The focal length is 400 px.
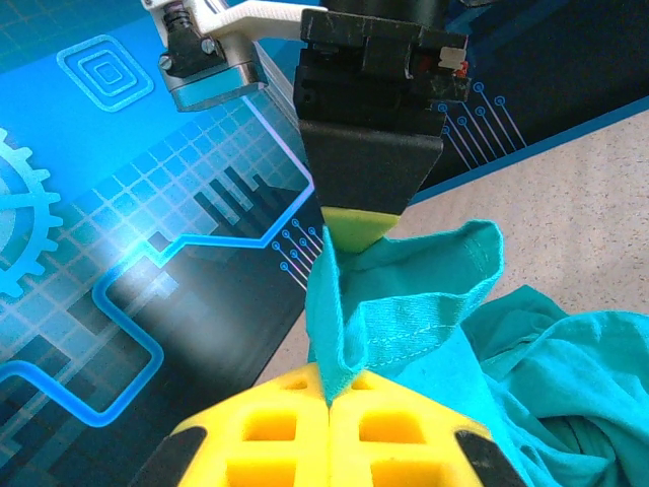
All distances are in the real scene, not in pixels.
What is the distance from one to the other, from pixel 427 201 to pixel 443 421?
2.446ft

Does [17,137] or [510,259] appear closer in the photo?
[510,259]

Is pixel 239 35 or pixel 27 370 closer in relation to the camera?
pixel 239 35

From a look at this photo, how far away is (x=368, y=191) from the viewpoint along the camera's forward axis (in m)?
0.165

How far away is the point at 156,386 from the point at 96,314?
134 mm

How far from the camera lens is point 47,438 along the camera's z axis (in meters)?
0.482

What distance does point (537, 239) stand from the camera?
0.467 m

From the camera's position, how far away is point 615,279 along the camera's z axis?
0.353 m

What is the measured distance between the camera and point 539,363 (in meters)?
0.244

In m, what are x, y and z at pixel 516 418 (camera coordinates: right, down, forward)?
(0.107, 0.098, 0.218)

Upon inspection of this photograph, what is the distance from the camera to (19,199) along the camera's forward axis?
0.529 metres

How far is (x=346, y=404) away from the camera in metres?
0.071

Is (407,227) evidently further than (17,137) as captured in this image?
Yes

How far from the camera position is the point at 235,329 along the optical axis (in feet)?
2.208

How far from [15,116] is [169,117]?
222 mm

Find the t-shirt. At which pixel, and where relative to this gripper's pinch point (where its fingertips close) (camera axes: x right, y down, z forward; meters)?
[406, 305], offset (0.020, -0.018, 0.010)

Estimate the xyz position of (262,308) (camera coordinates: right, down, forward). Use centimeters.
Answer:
(-11.2, 11.9, 71.4)

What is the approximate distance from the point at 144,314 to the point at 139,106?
351mm
